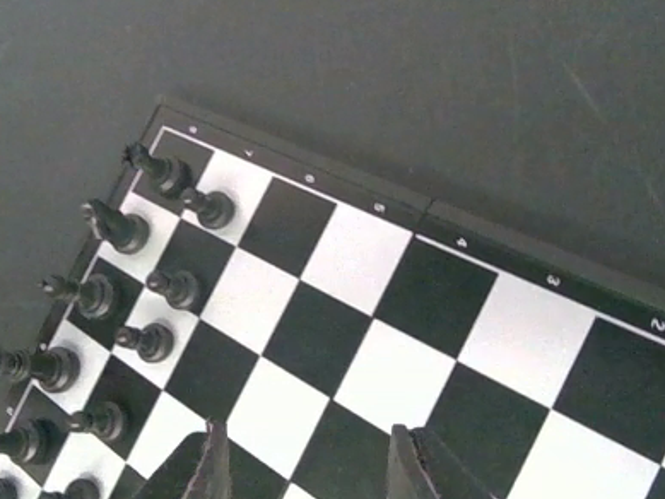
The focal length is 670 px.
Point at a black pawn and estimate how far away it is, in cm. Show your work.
Location: (127, 231)
Endpoints: (83, 216), (145, 240)
Apparent size = √((145 − 83)² + (240 − 216)²) = 66 px
Physical size ≈ 2.8 cm
Depth = focal length × physical size / apparent size = 670 × 2.8 / 66 = 28.4 cm
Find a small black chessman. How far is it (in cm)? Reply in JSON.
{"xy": [31, 443], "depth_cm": 27.3}
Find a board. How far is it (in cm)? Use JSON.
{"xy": [659, 448], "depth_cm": 18.5}
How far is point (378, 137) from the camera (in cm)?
26.7
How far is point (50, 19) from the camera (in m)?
0.378
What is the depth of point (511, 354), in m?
0.208
